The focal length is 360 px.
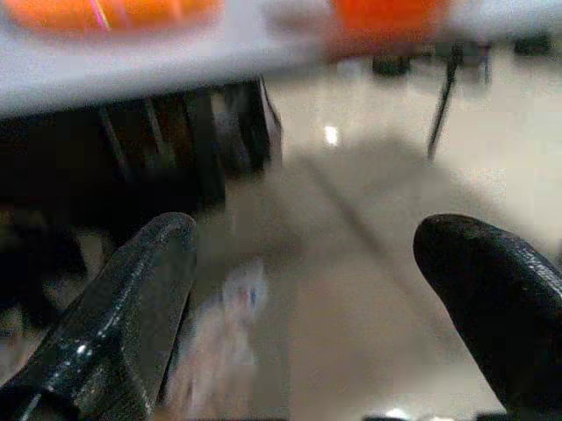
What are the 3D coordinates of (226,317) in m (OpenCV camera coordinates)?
(-0.133, 0.277, 0.889)

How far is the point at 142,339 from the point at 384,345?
36.25 inches

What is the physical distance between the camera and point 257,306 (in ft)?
3.101

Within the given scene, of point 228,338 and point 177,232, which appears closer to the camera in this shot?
point 177,232

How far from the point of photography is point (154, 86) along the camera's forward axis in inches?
10.20

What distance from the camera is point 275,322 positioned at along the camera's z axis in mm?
930

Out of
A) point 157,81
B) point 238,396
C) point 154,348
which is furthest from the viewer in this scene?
point 238,396

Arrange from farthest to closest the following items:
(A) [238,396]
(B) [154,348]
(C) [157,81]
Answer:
(A) [238,396] → (C) [157,81] → (B) [154,348]

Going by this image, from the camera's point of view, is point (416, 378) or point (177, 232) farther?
point (416, 378)

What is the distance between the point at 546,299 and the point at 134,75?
0.285m

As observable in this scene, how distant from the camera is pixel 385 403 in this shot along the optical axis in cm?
80.0

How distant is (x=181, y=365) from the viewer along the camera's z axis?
788mm

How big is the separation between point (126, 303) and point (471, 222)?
85mm

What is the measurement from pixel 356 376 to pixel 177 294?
0.863 m

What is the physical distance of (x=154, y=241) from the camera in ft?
0.262

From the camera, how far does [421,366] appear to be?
0.849 metres

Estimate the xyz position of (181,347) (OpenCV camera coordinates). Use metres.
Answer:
(-0.222, 0.321, 0.812)

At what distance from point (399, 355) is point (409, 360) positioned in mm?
26

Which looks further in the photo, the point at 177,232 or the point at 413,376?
the point at 413,376

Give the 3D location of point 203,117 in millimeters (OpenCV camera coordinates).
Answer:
(-208, -241, 977)

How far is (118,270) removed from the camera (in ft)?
0.230

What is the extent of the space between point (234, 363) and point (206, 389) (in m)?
0.080

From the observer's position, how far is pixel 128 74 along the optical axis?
0.896ft
